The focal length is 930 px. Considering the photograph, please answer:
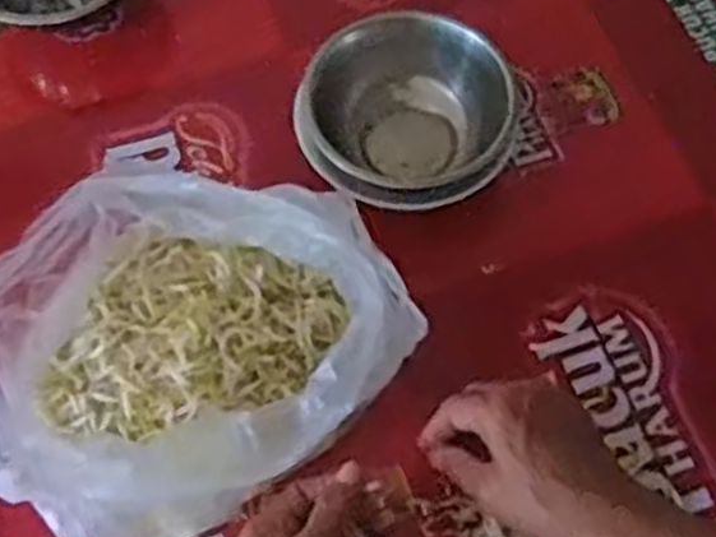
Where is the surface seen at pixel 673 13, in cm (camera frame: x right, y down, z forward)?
(25.3, -20.4, 71.7)

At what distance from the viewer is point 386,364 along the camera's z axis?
1.728 ft

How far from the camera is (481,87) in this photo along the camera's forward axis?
0.64 m

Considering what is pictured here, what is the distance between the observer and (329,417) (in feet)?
1.61

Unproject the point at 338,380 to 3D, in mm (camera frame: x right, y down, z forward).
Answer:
(-9, 56, 486)

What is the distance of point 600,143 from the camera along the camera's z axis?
0.67m

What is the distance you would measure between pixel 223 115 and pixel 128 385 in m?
0.22

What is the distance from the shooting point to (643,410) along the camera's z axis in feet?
1.87

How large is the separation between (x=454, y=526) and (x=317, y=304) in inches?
5.75

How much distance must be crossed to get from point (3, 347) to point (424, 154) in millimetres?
297

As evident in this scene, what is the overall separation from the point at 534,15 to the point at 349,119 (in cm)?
19.5

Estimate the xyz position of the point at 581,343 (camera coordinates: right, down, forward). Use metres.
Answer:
(0.141, 0.046, 0.589)

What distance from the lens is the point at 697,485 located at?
21.72 inches

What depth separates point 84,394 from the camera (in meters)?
0.54

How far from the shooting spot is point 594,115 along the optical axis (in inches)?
26.48

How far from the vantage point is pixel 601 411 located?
571 millimetres
